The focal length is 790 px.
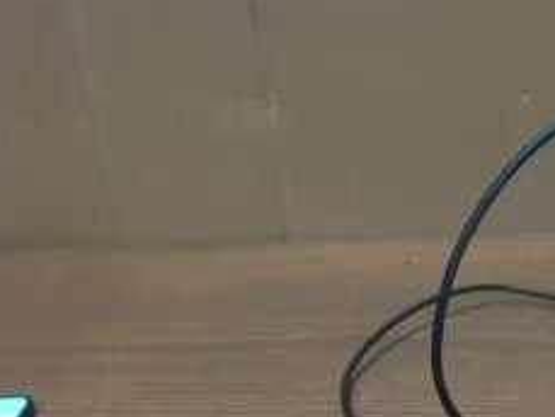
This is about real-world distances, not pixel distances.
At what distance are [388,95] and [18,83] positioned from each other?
29.6cm

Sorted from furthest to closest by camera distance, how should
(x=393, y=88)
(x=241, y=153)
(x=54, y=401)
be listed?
(x=241, y=153), (x=393, y=88), (x=54, y=401)

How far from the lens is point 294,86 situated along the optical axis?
0.604 meters

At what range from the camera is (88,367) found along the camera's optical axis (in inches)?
20.15

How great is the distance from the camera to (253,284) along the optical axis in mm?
583

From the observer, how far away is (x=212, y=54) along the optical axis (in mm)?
614

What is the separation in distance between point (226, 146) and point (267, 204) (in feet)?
0.184

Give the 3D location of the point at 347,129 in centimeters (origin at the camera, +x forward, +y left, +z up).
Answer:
(60.5, -5.5, 5.9)

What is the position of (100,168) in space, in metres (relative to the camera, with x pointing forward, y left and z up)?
(0.675, 0.141, 0.031)

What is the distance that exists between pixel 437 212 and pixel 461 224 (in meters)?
0.021

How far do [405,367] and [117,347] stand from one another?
19.5 cm

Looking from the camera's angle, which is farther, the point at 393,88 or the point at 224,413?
the point at 393,88

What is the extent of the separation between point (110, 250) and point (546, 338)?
381 mm

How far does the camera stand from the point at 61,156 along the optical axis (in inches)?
26.82

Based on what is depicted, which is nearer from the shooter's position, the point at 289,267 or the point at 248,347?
the point at 248,347

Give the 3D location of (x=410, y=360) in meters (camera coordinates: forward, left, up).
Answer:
(0.456, -0.080, -0.090)

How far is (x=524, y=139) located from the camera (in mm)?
570

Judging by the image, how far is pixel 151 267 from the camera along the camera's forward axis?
2.101ft

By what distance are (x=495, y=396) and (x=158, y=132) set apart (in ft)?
1.168

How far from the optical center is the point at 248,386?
1.506 feet

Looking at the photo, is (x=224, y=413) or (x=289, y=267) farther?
(x=289, y=267)

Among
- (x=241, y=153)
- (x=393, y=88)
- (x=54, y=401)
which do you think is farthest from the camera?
(x=241, y=153)

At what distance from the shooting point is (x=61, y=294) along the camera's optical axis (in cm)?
62.2
